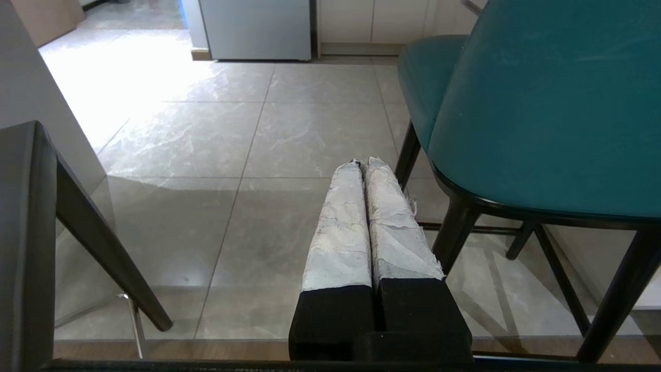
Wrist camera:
Tell me the distance from the viewpoint to the dark grey stool at (31, 232). (in centimetres) Roughly is fine. Return JSON.
Answer:
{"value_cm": 31}
What is the distance between the camera and pixel (505, 155)? (in centimetres) Roughly is fine. Return JSON.
Answer:
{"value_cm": 33}
Can you tell how far the teal stool at (542, 103) is from the camera? (in centimetres) Roughly is fine. Return JSON.
Answer:
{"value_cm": 28}
Who's closer to the camera, pixel (531, 297) or pixel (636, 146)? Return JSON.
Answer:
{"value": "pixel (636, 146)"}
Give me the depth of pixel (238, 347). (in centimetres) Roughly is fine. Return JSON.
Answer:
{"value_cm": 79}
I need to know: is pixel (177, 225) nearer the camera than pixel (128, 47) is? Return JSON.
Answer:
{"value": true}
